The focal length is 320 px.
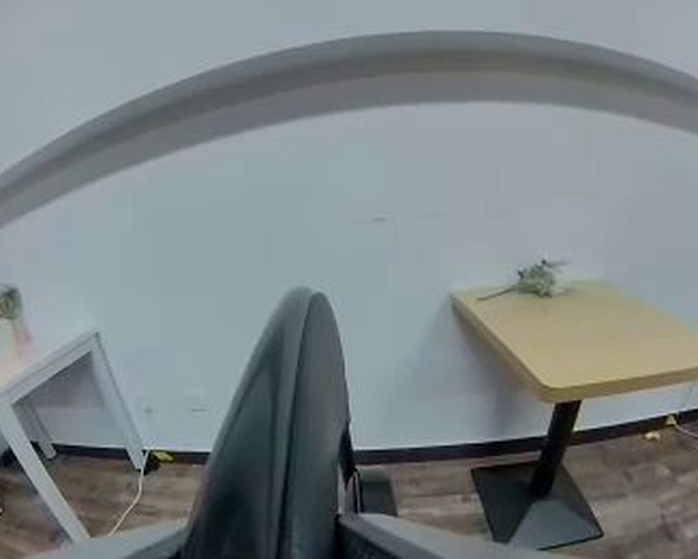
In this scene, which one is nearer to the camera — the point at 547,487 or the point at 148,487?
the point at 547,487

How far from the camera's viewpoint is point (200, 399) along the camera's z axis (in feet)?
3.89

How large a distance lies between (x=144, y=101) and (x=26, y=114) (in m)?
0.49

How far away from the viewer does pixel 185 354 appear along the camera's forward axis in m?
1.14

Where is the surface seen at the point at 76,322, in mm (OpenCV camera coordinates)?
(-1185, 131, 1102)

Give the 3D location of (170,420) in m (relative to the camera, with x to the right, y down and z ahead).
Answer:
(-0.800, 0.621, 1.209)

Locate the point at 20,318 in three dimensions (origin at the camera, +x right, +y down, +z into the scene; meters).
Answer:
(-1.554, 0.092, 1.063)

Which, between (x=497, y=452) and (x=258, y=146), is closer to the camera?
(x=258, y=146)

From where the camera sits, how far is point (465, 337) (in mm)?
1146

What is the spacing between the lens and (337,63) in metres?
0.96

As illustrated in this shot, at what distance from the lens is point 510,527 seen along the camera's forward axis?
863 millimetres

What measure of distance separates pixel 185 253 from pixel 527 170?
1173 mm

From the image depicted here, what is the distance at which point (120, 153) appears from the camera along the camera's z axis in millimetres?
984

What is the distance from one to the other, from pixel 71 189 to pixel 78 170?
8.3 centimetres

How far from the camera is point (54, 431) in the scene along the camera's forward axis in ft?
4.01

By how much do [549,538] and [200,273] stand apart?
1509 mm

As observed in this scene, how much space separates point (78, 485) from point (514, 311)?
203.5cm

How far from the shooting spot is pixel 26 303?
107.2 cm

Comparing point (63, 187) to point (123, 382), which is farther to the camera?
point (123, 382)

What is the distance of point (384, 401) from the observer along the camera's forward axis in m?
1.20

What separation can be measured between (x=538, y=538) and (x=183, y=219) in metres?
1.62
